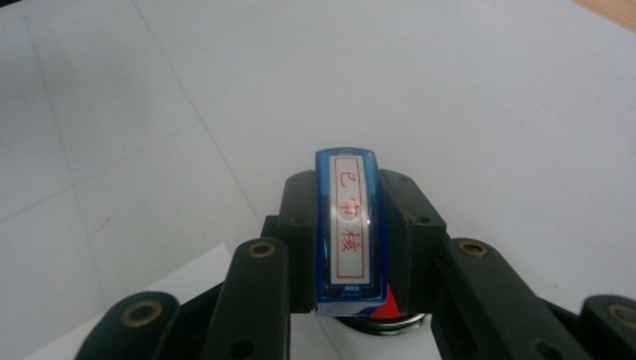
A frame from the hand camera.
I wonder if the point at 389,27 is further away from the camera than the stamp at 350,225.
Yes
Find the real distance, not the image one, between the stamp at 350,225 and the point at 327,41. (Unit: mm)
Approx. 214 millimeters
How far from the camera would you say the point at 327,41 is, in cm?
Approx. 25.9 centimeters
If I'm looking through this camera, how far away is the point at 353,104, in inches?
Approx. 8.9 inches
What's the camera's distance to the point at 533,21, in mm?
Approx. 253 millimeters
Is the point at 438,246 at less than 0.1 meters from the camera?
Yes
